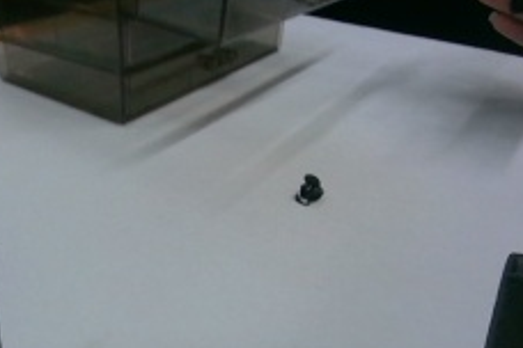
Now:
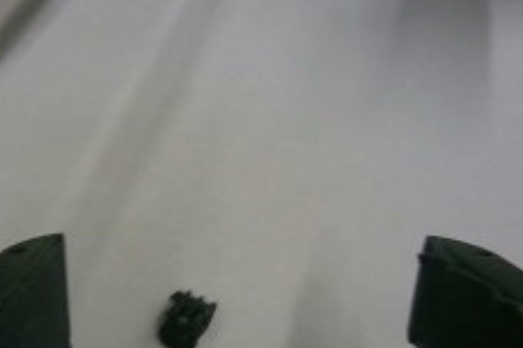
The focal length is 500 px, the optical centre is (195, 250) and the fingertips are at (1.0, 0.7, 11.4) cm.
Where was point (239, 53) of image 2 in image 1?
[363, 121]
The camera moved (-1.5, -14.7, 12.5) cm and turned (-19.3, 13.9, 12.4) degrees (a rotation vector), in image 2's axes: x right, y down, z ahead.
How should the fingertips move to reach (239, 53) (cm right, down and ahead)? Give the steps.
Same point in image 1: (363, 121)
Lens distortion: small
Without the rotation = (363, 121) rotated by (19.3, -13.9, -12.4) degrees = (198, -98)
Parallax in y = -98 - 53 = -151 px
Pixels from centre = -98 - 250 = -348 px
Depth = (focal length × move down - pixels from centre × move ahead) / parallax = (500 × (-14.7) - (-348) × 12.5) / (-151) = (-7350 - (-4350)) / (-151) = -3000 / (-151) = 19.9 cm
Right of the camera = (x - centre x) × depth / focal length = (239 - 195) × 19.9 / 500 = 1.8 cm
Down from the camera = (y - centre y) × depth / focal length = (53 - 250) × 19.9 / 500 = -7.8 cm
From the fingertips = (right, down, depth) - fingertips = (1.8, -7.8, 19.9) - (1.0, 0.7, 11.4) = (0.8, -8.5, 8.5) cm
Would the fingertips close on that exact spot? no
